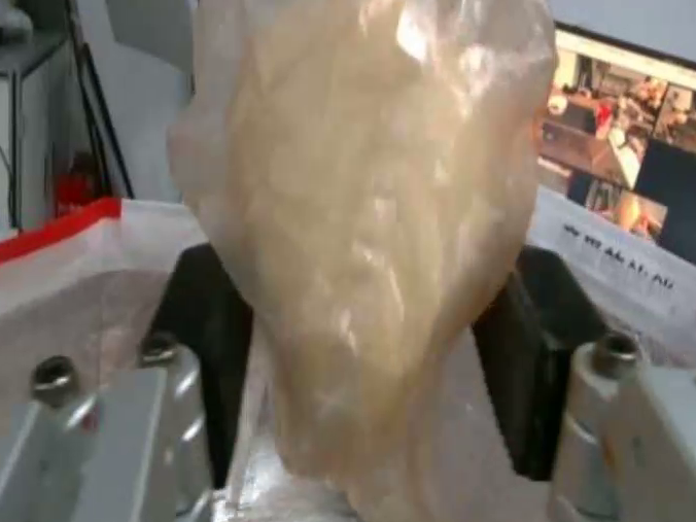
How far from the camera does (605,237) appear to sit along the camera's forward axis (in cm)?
25.3

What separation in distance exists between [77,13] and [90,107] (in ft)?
1.150

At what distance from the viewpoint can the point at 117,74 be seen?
2.681 metres

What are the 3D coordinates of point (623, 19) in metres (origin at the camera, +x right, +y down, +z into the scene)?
(1.775, -1.172, 3.279)

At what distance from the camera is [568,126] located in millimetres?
1230

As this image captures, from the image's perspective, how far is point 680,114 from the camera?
3.776 ft

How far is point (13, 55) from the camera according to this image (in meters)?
1.675

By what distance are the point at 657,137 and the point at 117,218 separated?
1.239 m

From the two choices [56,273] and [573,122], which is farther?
[573,122]

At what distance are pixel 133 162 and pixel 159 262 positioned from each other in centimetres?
285.2

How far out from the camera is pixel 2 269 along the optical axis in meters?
0.212

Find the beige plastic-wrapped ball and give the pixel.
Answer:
[367, 186]

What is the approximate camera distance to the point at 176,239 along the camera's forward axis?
27.6cm

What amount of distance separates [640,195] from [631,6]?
2.637 meters

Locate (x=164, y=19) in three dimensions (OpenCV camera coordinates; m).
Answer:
(-0.586, -0.580, 1.570)

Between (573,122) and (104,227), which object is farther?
(573,122)

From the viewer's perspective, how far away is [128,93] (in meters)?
2.728
